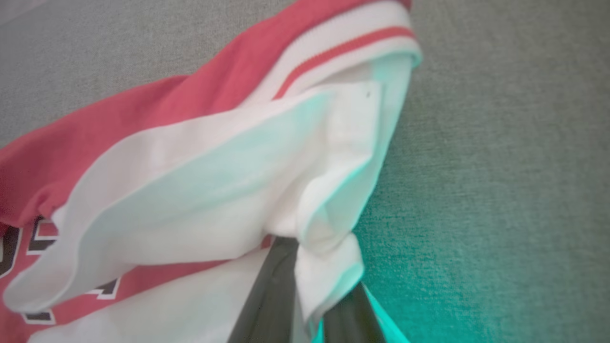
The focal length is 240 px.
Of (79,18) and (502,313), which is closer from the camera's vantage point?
(502,313)

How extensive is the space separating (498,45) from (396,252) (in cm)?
10.3

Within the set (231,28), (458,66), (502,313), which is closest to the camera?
(502,313)

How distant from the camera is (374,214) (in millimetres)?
95

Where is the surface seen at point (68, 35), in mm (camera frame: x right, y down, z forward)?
(-184, -122, 171)

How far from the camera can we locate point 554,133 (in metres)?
0.090

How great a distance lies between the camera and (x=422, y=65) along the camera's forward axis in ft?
0.344

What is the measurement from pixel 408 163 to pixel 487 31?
7.4 cm

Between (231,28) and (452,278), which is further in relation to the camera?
(231,28)

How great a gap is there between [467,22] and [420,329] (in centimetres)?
13.5

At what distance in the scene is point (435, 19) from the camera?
0.358 ft

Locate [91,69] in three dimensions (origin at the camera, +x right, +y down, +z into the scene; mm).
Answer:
(-142, -81, 149)

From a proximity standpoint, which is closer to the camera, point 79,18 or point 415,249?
point 415,249

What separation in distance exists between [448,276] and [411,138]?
5.6 cm

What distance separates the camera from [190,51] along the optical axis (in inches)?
5.24

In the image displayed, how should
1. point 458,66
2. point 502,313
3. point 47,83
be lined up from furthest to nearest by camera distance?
point 47,83 → point 458,66 → point 502,313

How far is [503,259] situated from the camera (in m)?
0.085

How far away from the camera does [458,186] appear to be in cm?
9.2

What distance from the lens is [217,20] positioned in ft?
0.444

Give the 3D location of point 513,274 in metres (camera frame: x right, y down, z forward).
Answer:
(0.076, 0.031, 0.083)

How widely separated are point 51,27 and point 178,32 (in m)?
0.152

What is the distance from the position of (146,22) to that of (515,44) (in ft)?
0.691

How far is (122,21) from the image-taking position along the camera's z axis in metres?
0.157
